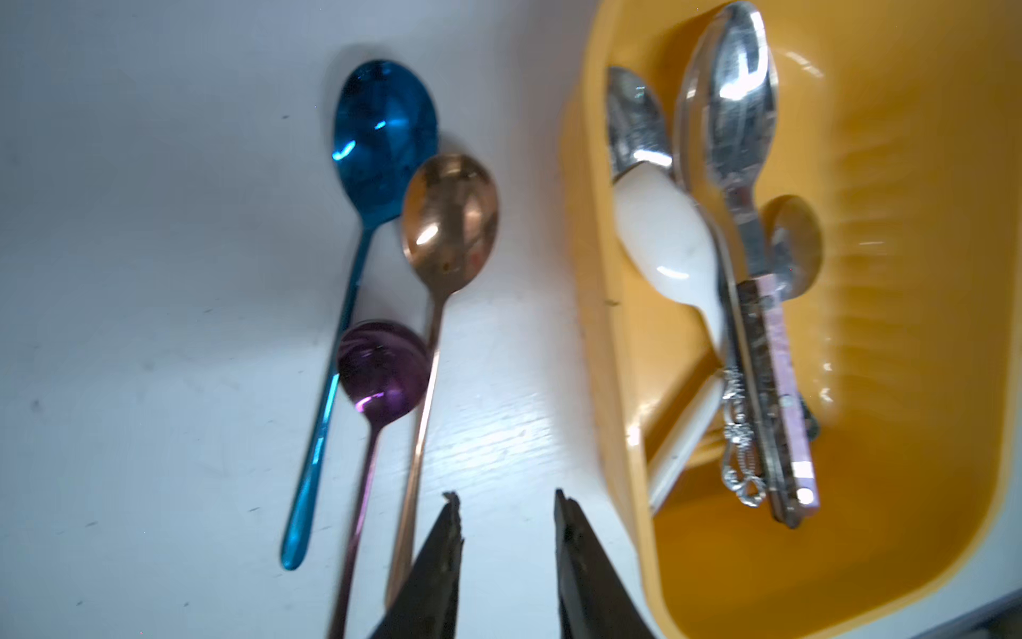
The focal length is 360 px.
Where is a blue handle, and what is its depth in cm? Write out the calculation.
Pixel: (299, 522)
Edge pixels: (289, 570), (371, 227)
Size in pixels = sqrt((371 - 289)^2 + (570 - 227)^2) = 353 px
Physical size ≈ 15.6 cm
Depth = focal length * physical size / size in pixels = 360 * 15.6 / 353 = 15.9 cm
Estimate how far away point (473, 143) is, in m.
0.155
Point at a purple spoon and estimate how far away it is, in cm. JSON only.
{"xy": [381, 353], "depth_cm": 13.9}
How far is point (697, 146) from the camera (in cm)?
14.8
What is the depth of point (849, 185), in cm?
17.5
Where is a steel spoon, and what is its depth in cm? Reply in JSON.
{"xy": [385, 125], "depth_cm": 12.9}
